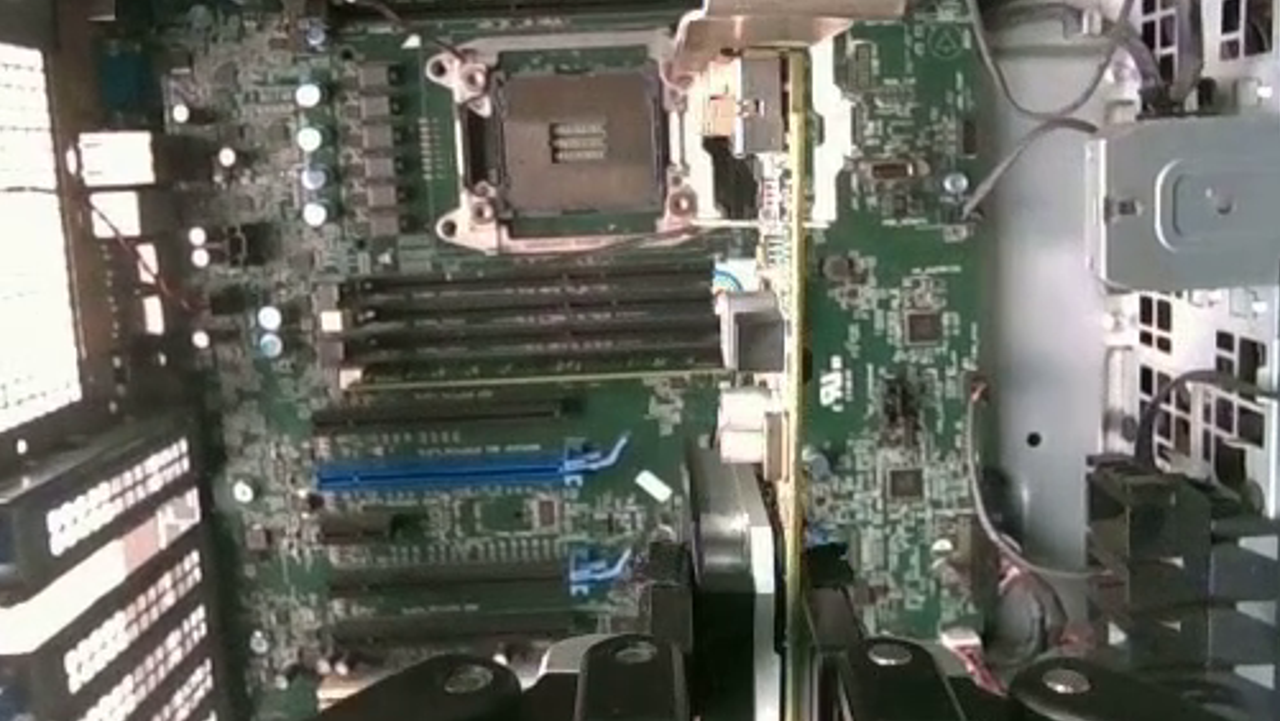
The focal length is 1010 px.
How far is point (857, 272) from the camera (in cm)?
36.5
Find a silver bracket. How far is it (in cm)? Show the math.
Location: (1204, 200)
Opposite edges: (1237, 119), (1242, 285)
Size in pixels = √((1242 - 1237)² + (285 - 119)²) = 166 px
Real size ≈ 4.7 cm
Distance from the camera = focal length × real size / size in pixels = 1010 × 4.7 / 166 = 28.6 cm
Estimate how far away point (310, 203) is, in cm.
35.4
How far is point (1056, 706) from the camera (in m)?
0.096
